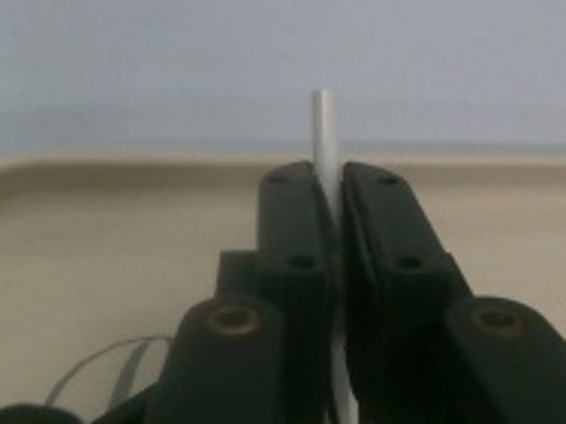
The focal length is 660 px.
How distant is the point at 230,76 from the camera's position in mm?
169

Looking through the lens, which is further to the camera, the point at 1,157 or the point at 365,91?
the point at 365,91

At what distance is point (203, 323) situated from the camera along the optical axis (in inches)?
2.83

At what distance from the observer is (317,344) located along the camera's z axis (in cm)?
7.8

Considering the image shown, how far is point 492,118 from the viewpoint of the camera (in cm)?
20.4

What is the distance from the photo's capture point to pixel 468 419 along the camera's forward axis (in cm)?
6.6

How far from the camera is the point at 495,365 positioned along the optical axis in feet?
0.212

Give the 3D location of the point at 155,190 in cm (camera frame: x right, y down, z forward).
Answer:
(-2.9, -0.5, 14.4)

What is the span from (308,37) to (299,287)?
0.400ft

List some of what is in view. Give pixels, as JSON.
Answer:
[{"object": "stick", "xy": [320, 124]}]

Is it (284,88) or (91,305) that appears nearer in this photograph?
(91,305)

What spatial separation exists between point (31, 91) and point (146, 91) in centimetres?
2.7

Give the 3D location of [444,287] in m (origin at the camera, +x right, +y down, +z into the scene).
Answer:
(0.018, 0.009, 0.076)

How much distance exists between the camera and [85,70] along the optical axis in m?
0.152

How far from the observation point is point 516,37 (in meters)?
0.223

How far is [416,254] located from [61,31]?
0.366 feet

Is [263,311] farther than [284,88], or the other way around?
[284,88]

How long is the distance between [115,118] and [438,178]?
86 millimetres
